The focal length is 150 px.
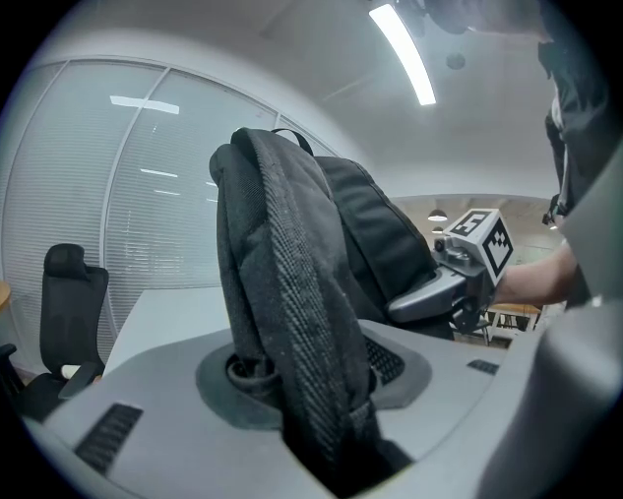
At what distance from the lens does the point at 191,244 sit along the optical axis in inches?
32.33

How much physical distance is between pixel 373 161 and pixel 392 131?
31.31 inches

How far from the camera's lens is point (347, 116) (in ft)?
6.436

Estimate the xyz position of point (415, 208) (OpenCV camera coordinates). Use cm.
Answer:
(314.6, -125.2, 386.3)

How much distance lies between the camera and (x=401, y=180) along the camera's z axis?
7.616 feet

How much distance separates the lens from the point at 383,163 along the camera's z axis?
253.0cm

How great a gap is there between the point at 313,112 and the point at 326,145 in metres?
0.459

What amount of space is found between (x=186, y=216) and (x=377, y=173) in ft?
10.078

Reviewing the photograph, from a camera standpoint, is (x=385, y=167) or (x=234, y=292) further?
(x=385, y=167)

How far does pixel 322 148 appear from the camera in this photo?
1.646 meters

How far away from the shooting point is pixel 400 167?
2326mm

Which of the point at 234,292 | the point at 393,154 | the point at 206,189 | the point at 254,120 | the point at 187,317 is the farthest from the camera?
the point at 393,154

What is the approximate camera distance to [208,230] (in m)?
0.896

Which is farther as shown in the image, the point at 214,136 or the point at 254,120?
the point at 254,120

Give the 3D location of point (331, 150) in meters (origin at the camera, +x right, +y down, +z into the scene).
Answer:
(0.255, -1.291, 1.706)

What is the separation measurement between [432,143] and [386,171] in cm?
105.0

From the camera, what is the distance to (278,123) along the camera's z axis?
3.775 ft

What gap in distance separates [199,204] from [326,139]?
5.471 ft

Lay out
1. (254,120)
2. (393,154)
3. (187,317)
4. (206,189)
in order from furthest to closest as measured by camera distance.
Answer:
(393,154), (254,120), (206,189), (187,317)

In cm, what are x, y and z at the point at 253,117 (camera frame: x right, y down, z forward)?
(-50.3, -114.7, 98.7)

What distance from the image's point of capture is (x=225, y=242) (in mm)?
75

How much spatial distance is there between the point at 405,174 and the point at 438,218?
184.1cm

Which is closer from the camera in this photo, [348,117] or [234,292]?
[234,292]
